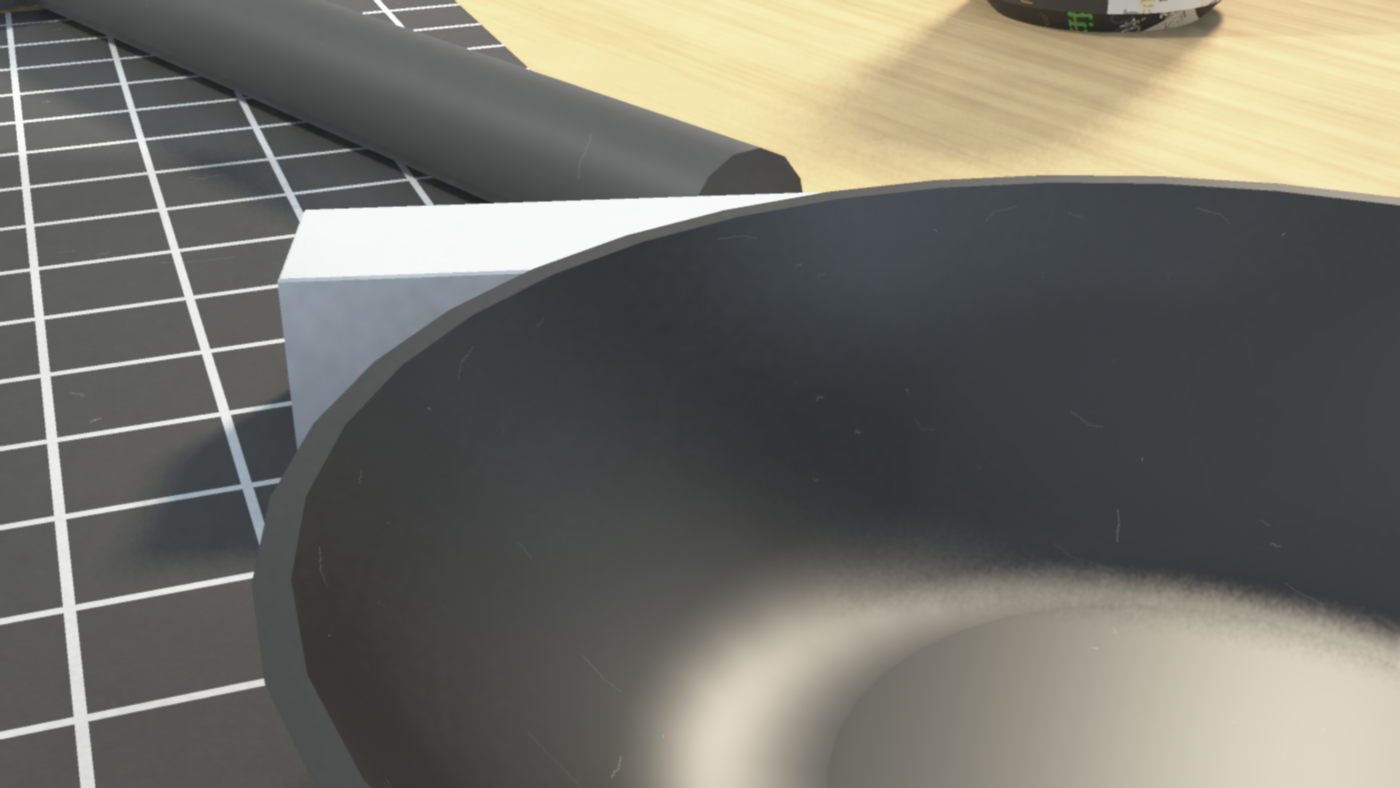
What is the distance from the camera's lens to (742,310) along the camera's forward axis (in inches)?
8.43

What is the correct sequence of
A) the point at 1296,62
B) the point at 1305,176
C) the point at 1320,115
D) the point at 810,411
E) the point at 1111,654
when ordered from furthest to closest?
the point at 1296,62 > the point at 1320,115 > the point at 1305,176 > the point at 810,411 > the point at 1111,654

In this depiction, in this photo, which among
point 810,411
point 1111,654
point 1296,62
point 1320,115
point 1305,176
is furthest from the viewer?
point 1296,62

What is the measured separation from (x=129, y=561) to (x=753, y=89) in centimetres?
22.4

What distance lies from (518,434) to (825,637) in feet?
0.128

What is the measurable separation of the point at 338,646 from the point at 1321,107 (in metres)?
0.305

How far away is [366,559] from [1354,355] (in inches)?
4.81

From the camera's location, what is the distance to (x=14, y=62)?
0.430 m

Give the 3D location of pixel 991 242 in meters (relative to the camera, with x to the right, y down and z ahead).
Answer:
(0.036, -0.019, 0.225)

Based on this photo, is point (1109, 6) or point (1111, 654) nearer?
point (1111, 654)

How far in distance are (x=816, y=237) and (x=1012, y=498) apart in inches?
1.53

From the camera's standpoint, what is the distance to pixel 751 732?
7.03 inches

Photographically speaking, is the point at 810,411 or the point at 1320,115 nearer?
the point at 810,411

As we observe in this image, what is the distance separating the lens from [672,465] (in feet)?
0.660

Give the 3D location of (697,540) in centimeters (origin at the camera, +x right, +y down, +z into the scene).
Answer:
(0.0, 1.6, 19.7)

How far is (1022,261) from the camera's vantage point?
22.5 cm

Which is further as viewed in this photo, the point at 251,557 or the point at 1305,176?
the point at 1305,176

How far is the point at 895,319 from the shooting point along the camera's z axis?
22.1 centimetres

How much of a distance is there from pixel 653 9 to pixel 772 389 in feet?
0.934

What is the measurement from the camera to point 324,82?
0.352 m

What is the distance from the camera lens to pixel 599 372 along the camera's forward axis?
0.201 m

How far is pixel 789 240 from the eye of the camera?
0.715 feet

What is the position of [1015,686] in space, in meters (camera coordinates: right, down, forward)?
(0.032, 0.030, 0.185)
